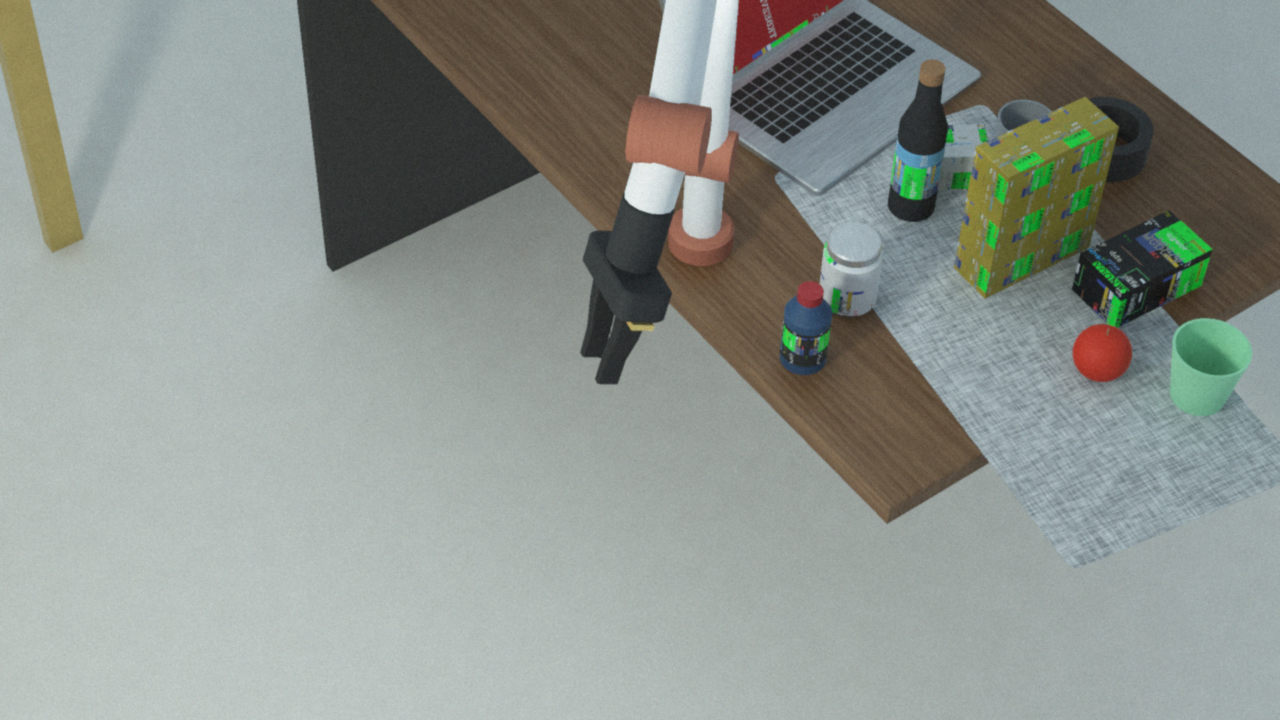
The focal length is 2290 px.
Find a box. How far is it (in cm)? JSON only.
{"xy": [1034, 196], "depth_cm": 271.0}
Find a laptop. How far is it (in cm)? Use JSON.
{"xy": [827, 84], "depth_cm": 303.9}
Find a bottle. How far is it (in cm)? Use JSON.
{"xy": [806, 330], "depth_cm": 265.8}
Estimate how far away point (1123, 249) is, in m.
2.774
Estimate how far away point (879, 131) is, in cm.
298.2
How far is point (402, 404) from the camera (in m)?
3.629
